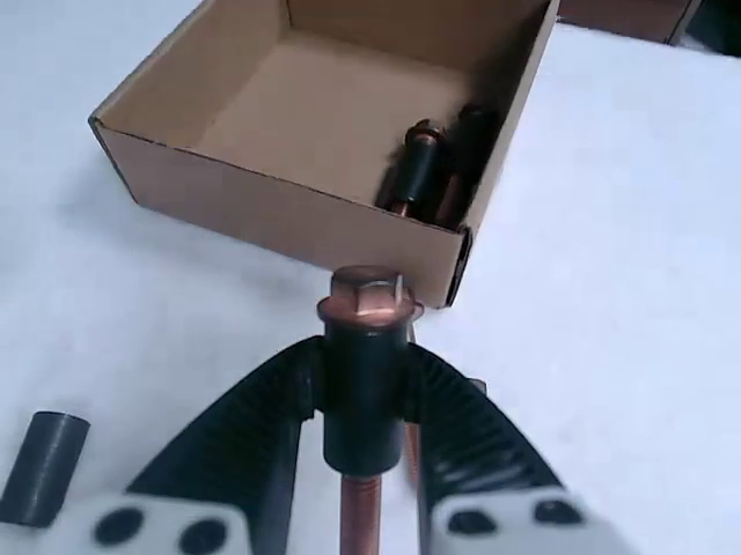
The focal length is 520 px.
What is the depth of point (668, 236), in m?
0.242
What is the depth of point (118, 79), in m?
0.294
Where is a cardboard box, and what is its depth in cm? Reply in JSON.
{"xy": [256, 130], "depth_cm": 27.1}
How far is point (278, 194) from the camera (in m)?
0.194
